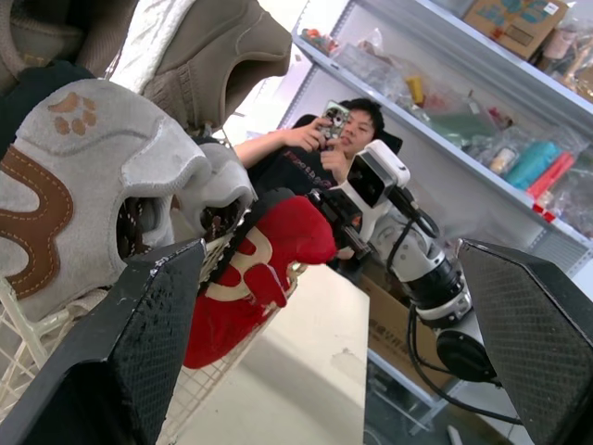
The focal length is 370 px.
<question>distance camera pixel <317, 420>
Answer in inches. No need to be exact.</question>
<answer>15 in.</answer>
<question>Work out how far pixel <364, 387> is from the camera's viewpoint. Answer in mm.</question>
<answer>500 mm.</answer>
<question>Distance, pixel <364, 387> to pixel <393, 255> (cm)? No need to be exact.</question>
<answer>22 cm.</answer>
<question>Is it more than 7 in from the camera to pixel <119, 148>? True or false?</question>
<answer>False.</answer>
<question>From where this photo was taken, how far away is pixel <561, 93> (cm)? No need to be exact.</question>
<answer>129 cm.</answer>
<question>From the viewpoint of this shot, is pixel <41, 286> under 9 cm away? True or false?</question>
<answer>False.</answer>
